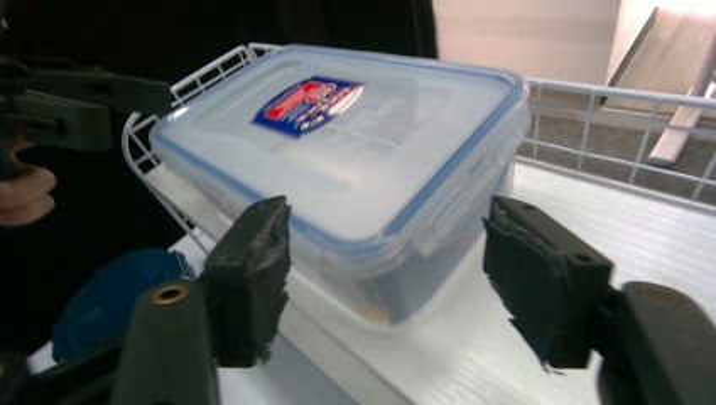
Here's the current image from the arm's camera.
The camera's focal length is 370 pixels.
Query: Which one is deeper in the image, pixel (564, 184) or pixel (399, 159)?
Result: pixel (564, 184)
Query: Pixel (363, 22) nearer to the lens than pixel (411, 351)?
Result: no
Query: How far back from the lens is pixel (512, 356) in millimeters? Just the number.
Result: 146
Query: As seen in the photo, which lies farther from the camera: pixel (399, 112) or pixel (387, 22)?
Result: pixel (387, 22)
